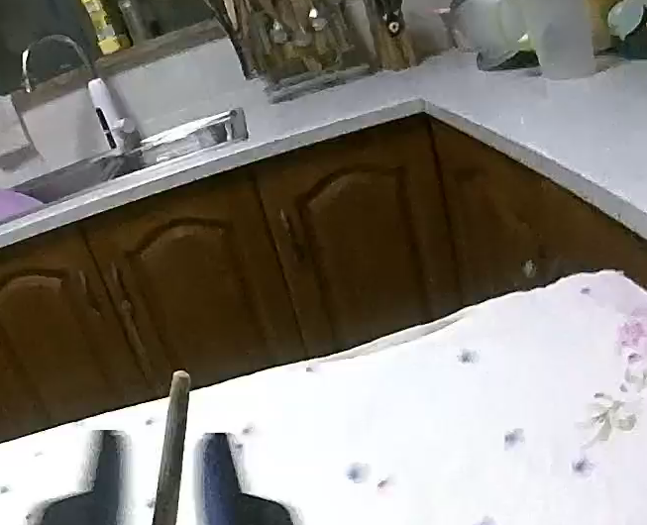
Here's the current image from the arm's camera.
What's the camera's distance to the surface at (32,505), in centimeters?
About 39.8 centimeters.
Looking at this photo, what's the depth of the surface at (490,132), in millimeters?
824 millimeters or so.
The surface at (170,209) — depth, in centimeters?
Around 114.3 centimeters.
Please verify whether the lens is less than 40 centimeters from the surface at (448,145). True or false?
false
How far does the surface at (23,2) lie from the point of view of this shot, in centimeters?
The depth is 155.4 centimeters.
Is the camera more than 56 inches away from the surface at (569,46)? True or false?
false
